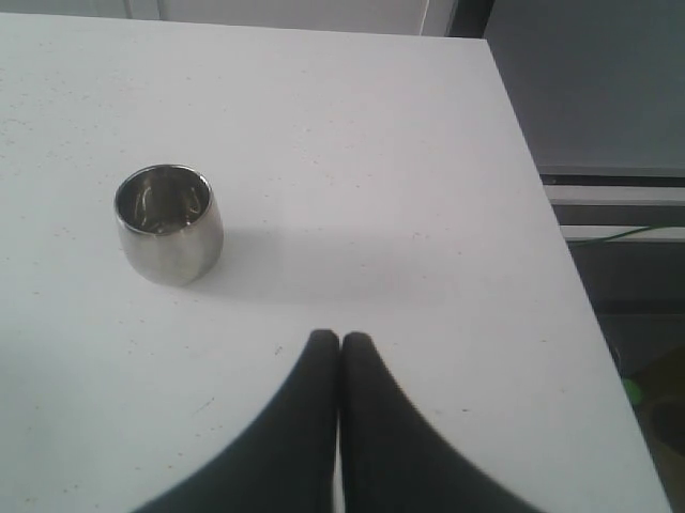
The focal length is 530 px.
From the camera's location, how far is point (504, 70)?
1097 millimetres

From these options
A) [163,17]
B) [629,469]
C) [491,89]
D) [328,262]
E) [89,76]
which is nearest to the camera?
[629,469]

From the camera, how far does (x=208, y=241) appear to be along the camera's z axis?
393mm

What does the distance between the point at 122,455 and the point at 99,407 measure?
0.038 meters

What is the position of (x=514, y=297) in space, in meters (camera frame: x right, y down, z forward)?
(0.144, 0.053, 0.442)

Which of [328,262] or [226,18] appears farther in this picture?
[226,18]

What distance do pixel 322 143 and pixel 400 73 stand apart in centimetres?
15.5

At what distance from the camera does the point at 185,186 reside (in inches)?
15.98

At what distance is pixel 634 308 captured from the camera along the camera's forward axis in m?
1.418

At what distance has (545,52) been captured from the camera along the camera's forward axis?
1.064 meters

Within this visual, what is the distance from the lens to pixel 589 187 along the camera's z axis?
1.421 metres

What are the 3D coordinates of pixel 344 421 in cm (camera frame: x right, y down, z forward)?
(0.1, 3.7, 10.4)

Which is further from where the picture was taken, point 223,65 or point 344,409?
point 223,65

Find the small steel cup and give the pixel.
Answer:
[169,224]

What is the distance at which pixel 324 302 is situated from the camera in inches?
16.70

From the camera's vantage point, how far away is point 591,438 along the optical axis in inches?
14.75

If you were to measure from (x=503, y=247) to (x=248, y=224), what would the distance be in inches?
8.98

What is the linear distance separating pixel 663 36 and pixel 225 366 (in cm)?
108.1
